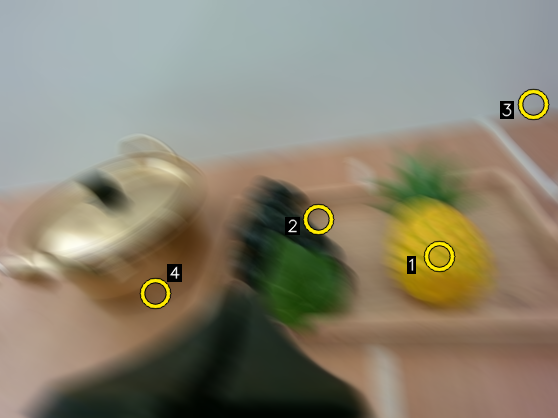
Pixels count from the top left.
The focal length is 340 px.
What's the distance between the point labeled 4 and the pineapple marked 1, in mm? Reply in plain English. Close to 250 millimeters.
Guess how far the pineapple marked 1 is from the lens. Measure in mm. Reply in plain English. I'd estimate 195 millimeters.
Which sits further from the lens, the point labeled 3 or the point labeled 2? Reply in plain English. The point labeled 3 is the farther one.
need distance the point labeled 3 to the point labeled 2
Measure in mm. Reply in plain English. Approximately 313 millimeters.
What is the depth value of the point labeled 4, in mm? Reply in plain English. Approximately 319 millimeters.
